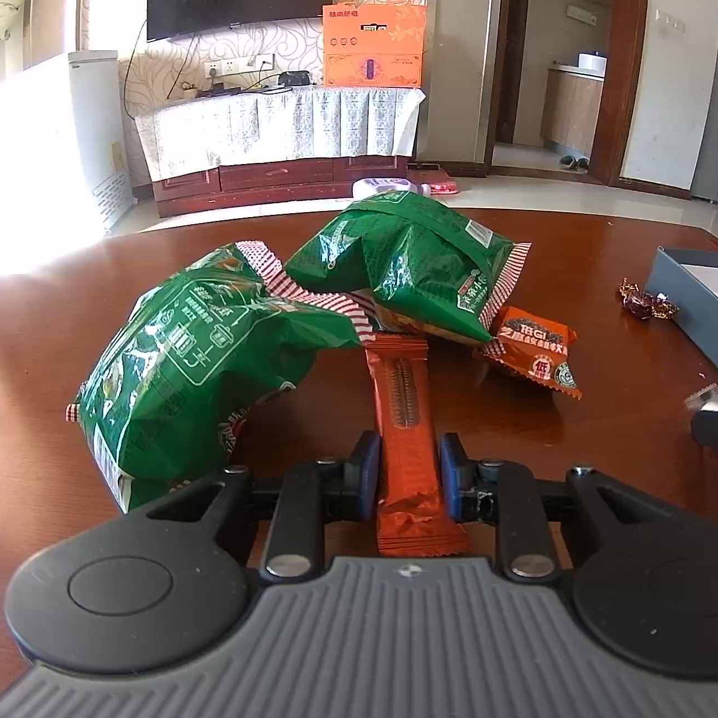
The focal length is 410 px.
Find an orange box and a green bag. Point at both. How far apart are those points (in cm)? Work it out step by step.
Orange box: at (374, 43), depth ≈ 128.2 cm
Green bag: at (438, 273), depth ≈ 19.6 cm
Offset in the image plane ≈ 115.7 cm
Depth offset = 128.2 - 19.6 = 108.6 cm
Straight-line distance = √(offset in the image plane² + depth offset²) = √(115.7² + 108.6²) = 158.7 cm
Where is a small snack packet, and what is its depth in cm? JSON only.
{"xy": [530, 345], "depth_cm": 19.4}
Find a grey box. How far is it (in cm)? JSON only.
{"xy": [705, 317], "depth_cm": 22.8}
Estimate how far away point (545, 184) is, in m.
2.138
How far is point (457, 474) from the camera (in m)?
0.107
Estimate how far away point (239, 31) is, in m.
1.398
